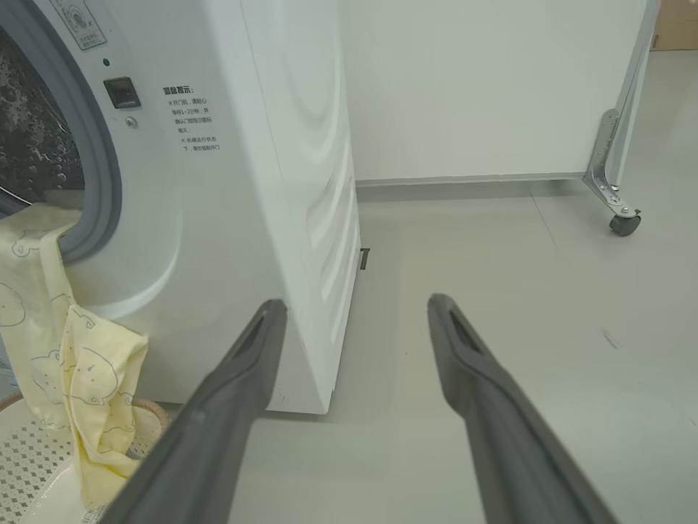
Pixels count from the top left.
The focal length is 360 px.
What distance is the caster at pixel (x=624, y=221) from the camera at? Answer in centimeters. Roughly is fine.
Roughly 78 cm
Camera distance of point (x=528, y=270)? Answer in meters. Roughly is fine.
Roughly 0.74 m
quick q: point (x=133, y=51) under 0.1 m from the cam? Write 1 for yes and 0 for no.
0
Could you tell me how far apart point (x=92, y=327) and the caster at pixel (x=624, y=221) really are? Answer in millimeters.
Roughly 988 mm
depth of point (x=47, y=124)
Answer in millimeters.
Roughly 565 mm
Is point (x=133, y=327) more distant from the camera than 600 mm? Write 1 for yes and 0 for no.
0
